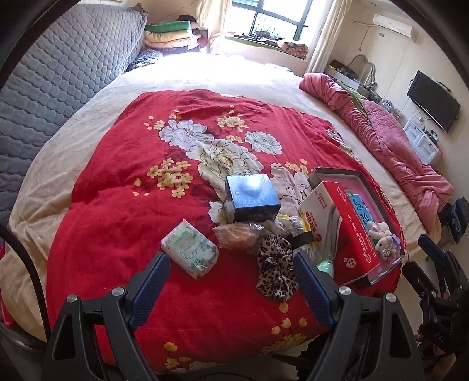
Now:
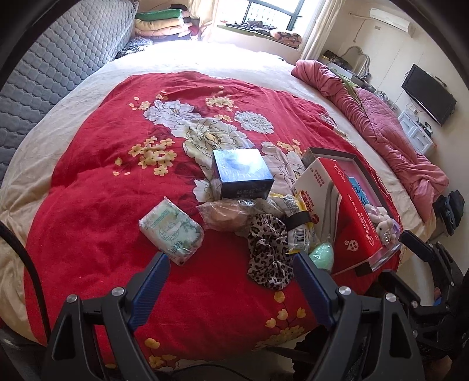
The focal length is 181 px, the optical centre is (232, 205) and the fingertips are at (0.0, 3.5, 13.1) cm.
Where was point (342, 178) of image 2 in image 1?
[344, 200]
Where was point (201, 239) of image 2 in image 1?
[217, 257]
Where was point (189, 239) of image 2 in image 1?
[206, 258]
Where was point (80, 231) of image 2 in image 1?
[104, 246]
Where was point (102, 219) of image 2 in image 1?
[125, 237]
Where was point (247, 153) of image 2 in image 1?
[258, 179]
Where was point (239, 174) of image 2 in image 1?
[251, 200]
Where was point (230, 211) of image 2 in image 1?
[242, 234]
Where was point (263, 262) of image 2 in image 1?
[270, 277]
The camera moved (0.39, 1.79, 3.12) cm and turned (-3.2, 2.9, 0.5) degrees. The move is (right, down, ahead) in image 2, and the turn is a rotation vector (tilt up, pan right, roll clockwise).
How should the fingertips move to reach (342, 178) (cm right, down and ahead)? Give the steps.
Same point in image 1: (344, 200)
Lens distortion: too large to triangulate
Estimated depth ~ 25.0 cm
Right of the camera ~ 17.8 cm
Down from the camera ~ -4.2 cm
Offset = (right, down, depth) - fingertips = (17.8, -4.2, 25.0) - (0.0, 3.5, 13.1) = (17.8, -7.7, 11.9) cm
Is that point where the fingertips would close? no
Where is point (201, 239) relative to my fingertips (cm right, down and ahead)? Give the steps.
Same point in image 1: (217, 257)
Lens distortion: small
With the camera's turn undone = (217, 257) rotated by (3.2, -2.9, -0.5) degrees = (208, 247)
Shift in y = 247 - 239 = 8 px, too small to triangulate
Estimated depth ~ 21.4 cm
Right of the camera ~ -3.8 cm
Down from the camera ~ 4.1 cm
Offset = (right, down, depth) - fingertips = (-3.8, 4.1, 21.4) - (0.0, 3.5, 13.1) = (-3.8, 0.6, 8.3) cm
Is that point where the fingertips would close? no
